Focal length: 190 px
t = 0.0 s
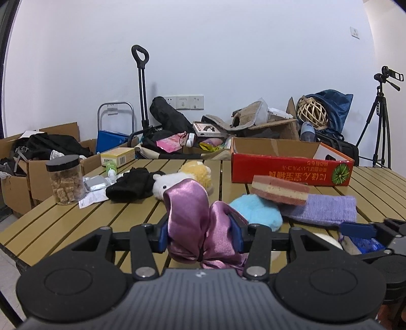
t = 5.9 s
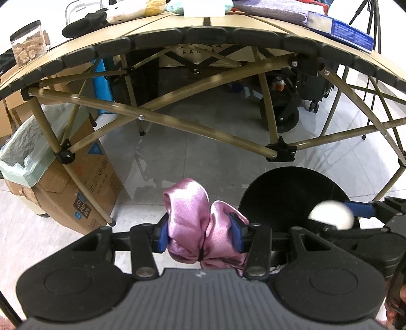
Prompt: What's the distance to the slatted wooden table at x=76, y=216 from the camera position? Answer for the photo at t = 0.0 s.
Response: Approximately 29.9 cm.

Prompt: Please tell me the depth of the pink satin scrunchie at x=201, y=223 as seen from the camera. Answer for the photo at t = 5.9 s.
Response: Roughly 12.7 cm from the viewpoint.

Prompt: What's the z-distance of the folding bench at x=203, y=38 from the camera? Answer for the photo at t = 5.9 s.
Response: That's 9.5 cm.

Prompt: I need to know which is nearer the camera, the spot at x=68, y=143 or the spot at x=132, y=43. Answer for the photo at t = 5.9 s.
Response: The spot at x=132, y=43 is closest.

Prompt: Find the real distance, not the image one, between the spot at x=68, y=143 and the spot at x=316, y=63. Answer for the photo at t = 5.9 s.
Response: Looks like 43.3 cm.

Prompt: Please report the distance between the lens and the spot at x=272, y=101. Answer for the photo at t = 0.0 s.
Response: Maybe 108.6 cm.

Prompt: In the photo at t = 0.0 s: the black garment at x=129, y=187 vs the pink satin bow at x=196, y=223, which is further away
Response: The black garment is further away.

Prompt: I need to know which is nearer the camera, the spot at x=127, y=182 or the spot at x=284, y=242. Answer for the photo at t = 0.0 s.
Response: Should be the spot at x=284, y=242.

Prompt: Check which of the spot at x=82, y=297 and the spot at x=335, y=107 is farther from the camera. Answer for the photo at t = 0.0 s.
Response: That's the spot at x=335, y=107.

